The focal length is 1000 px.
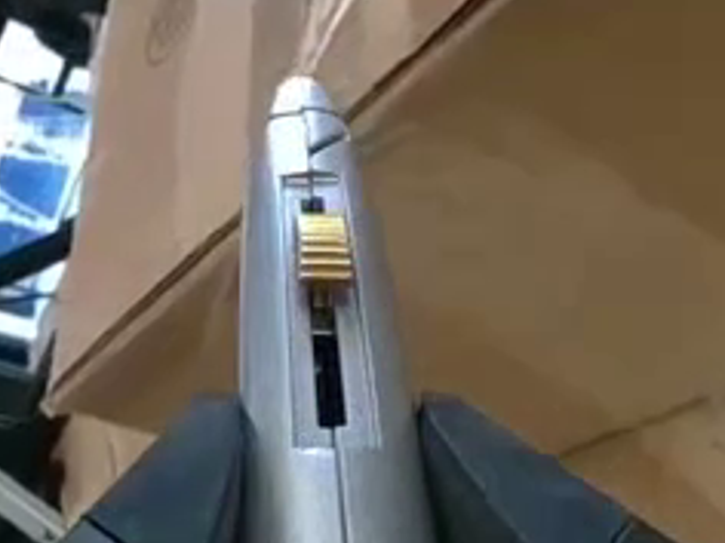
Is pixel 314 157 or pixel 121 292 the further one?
pixel 121 292

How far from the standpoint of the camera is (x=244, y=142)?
0.234 m

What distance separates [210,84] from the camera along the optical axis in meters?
0.265

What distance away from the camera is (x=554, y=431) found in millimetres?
328

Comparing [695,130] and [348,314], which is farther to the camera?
[695,130]

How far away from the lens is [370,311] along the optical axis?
0.113m

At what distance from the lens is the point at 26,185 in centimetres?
330.0

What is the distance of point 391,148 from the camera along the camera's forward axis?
0.646ft

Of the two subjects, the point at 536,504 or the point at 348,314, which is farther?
the point at 348,314

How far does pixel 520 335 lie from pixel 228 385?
0.271 feet

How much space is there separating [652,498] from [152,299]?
16.8 cm

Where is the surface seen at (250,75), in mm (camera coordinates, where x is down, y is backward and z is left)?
(-48, -243, 28)

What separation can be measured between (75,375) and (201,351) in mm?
52

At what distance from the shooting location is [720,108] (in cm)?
19.0

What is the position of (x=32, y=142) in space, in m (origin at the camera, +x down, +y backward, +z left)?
(-0.438, -3.258, 1.123)

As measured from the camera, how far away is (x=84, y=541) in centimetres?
6.8

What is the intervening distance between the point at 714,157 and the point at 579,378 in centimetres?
10.4

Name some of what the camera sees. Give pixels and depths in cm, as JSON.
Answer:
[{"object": "silver knife", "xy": [308, 375], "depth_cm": 10.4}]
